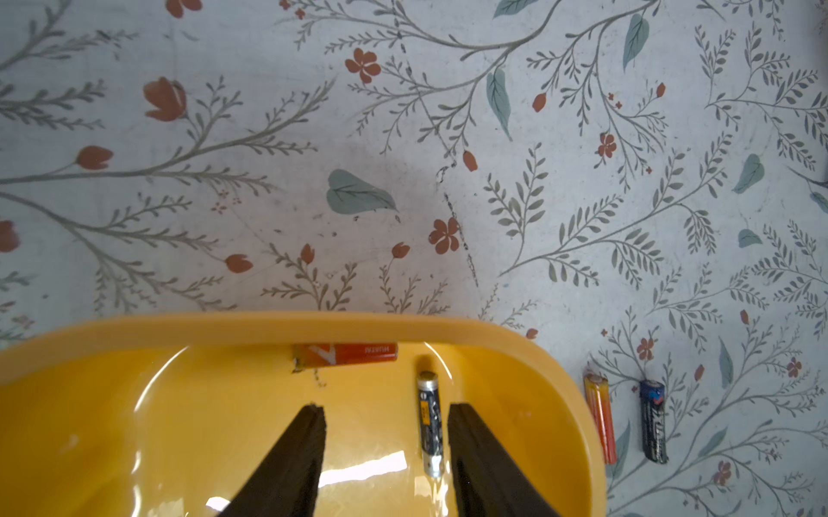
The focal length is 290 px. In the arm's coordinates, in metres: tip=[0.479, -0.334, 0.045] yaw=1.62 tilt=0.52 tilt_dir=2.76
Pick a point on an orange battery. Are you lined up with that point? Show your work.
Orange battery: pixel (596, 386)
Spot straight below the gripper: (377, 376)
Error right in the image: about 0.119 m
Error up in the image: about -0.016 m
Image right, in the arm's axes = (cos(yaw), sin(yaw)) = (cos(1.62), sin(1.62)) = (-0.049, 0.999)
Image up, in the arm's axes = (-sin(yaw), cos(yaw)) = (-0.999, -0.049)
Move = error right * image right + error up * image up = 0.119 * (-0.049, 0.999) + (-0.016) * (-0.999, -0.049) = (0.010, 0.120) m
Target = tip + move = (0.479, -0.334) + (0.010, 0.120) = (0.489, -0.214) m
Length of the move = sqrt(0.010^2 + 0.120^2) = 0.120 m
Lined up (within 0.02 m)? 0.120 >= 0.02, so no
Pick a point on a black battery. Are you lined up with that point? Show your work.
Black battery: pixel (651, 388)
Spot straight below the gripper: (377, 376)
Error right in the image: about 0.158 m
Error up in the image: about -0.022 m
Image right, in the arm's axes = (cos(yaw), sin(yaw)) = (cos(1.62), sin(1.62)) = (-0.049, 0.999)
Image up, in the arm's axes = (-sin(yaw), cos(yaw)) = (-0.999, -0.049)
Move = error right * image right + error up * image up = 0.158 * (-0.049, 0.999) + (-0.022) * (-0.999, -0.049) = (0.014, 0.159) m
Target = tip + move = (0.479, -0.334) + (0.014, 0.159) = (0.493, -0.175) m
Length of the move = sqrt(0.014^2 + 0.159^2) = 0.160 m
Lined up (within 0.02 m)? 0.160 >= 0.02, so no
